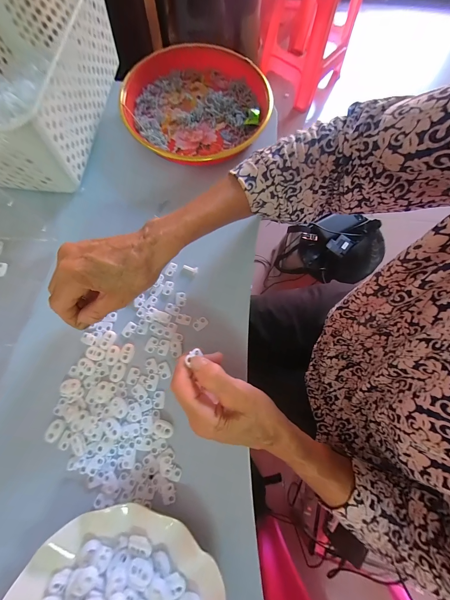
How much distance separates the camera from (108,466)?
247 millimetres

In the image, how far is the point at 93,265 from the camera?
214 mm

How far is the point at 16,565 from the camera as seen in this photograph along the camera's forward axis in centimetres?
22.2

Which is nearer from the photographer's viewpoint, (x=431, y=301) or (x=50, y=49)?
(x=431, y=301)

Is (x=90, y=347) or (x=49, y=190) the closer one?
(x=90, y=347)

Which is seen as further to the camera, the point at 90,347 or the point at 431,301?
the point at 90,347

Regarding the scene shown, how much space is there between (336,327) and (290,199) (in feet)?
0.641

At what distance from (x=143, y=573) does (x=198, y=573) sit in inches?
1.85

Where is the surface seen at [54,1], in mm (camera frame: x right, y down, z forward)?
(-254, -445, 376)

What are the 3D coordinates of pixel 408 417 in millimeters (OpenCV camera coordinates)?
(165, 106, 219)

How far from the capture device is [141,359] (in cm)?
28.5

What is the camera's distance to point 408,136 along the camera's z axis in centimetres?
20.2

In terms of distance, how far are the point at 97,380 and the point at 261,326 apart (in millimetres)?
270

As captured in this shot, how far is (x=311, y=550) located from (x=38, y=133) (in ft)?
3.398

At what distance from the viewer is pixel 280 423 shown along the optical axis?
0.224 metres

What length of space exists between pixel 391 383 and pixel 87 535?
0.325 m

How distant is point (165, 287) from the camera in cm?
31.4

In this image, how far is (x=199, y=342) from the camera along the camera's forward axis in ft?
0.957

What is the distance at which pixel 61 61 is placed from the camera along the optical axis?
28.8 cm

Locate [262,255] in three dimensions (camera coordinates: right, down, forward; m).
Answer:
(0.169, -0.201, 1.122)

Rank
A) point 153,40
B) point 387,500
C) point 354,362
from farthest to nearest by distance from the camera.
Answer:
point 153,40, point 354,362, point 387,500

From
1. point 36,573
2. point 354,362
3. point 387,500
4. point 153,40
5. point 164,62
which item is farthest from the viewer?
point 153,40

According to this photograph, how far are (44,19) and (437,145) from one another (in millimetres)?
587
